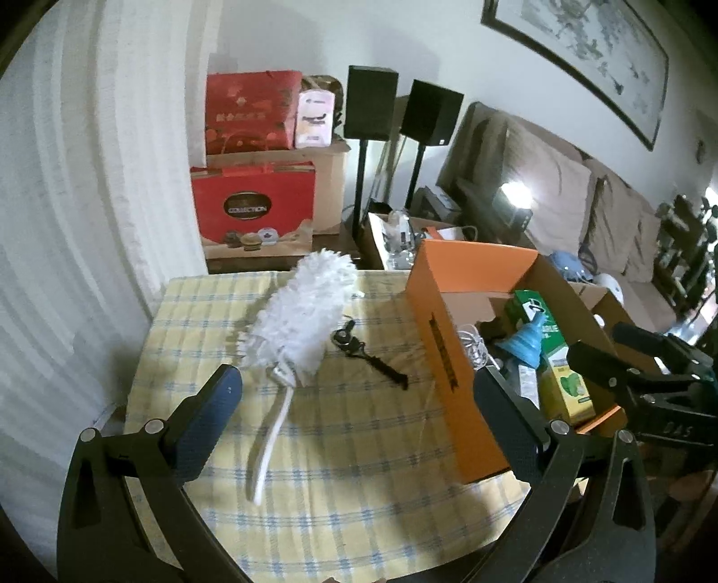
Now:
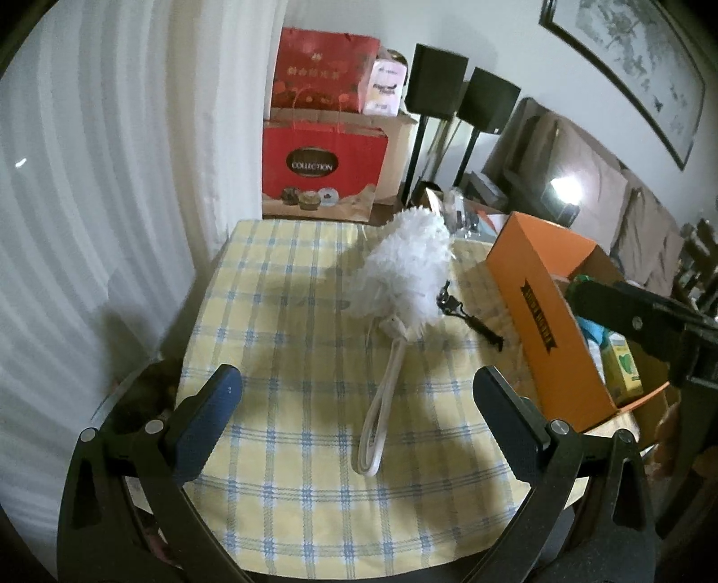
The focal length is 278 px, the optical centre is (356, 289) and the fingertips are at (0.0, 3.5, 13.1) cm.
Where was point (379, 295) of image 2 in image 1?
[263, 350]
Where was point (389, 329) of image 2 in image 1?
[279, 378]
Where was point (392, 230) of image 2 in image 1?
[287, 281]
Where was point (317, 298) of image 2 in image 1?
[225, 350]
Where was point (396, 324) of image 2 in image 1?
[283, 373]
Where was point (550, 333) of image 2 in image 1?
[452, 371]
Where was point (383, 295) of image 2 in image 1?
[266, 349]
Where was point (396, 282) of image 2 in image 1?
[277, 337]
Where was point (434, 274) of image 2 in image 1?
[319, 323]
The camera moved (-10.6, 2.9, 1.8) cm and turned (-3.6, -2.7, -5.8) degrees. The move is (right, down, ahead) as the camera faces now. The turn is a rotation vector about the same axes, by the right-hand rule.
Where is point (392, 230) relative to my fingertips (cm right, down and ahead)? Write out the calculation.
Match in image 1: (287, 281)
Lens distortion: small
With the camera's turn undone = (287, 281) rotated by (3.6, 2.7, 5.8) degrees = (302, 257)
Parallax in x = 302 - 392 = -90 px
Pixels from centre = 302 - 356 = -54 px
Depth = (focal length * move right - pixels from centre * move ahead) / parallax = (278 * (-10.6) - (-54) * 1.8) / (-90) = (-2946.8 - (-97.2)) / (-90) = -2849.6 / (-90) = 31.7 cm
Right of the camera: about 4.2 cm
Down from the camera: about -6.9 cm
Offset = (right, down, depth) - fingertips = (4.2, -6.9, 31.7) - (0.0, 3.5, 13.1) = (4.2, -10.4, 18.6) cm
Between the fingers? no
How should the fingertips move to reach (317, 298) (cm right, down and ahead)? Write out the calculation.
Match in image 1: (225, 350)
Lens distortion: too large to triangulate
Depth: about 29.2 cm
Right of the camera = (x - centre x) * depth / focal length = (317 - 356) * 29.2 / 278 = -4.1 cm
Down from the camera = (y - centre y) * depth / focal length = (298 - 289) * 29.2 / 278 = 0.9 cm
Offset = (right, down, depth) - fingertips = (-4.1, 0.9, 29.2) - (0.0, 3.5, 13.1) = (-4.1, -2.6, 16.1) cm
Between the fingers? no
